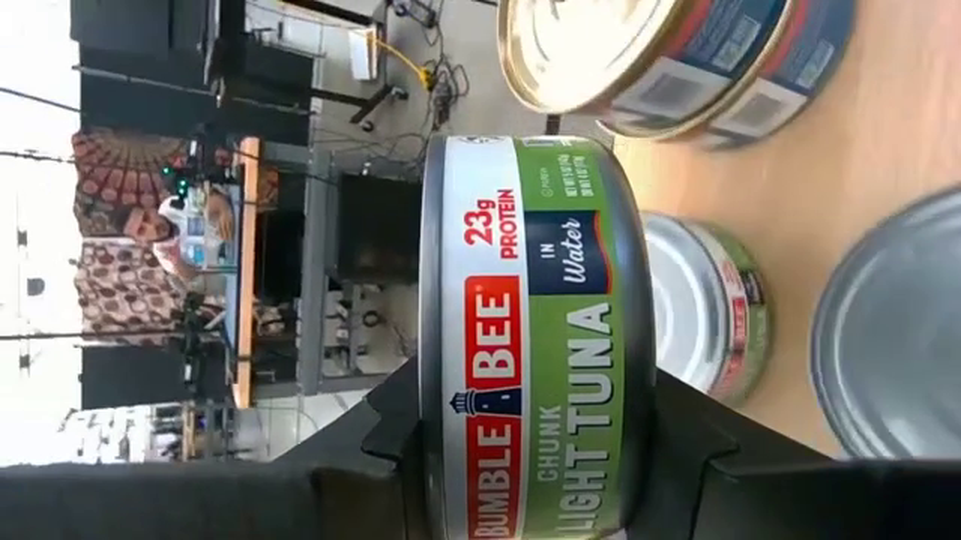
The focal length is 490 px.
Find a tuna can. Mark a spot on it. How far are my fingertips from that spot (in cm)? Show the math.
Where the fingertips would meet: at (529, 360), depth ≈ 11.0 cm
Tuna can: at (538, 366), depth ≈ 7.0 cm
Forward = object depth - fingertip depth = 7.0 - 11.0 = -4.0 cm
Right of the fingertips ≈ -0.2 cm
Down from the fingertips ≈ -0.6 cm
Straight-line distance = √(forward² + right² + down²) = √((-4.0)² + (-0.2)² + (-0.6)²) = 4.0 cm
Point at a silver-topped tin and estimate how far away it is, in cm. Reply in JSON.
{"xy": [886, 332], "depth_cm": 11.9}
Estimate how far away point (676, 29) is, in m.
0.120
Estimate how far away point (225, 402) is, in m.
2.441
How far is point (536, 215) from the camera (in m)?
0.076
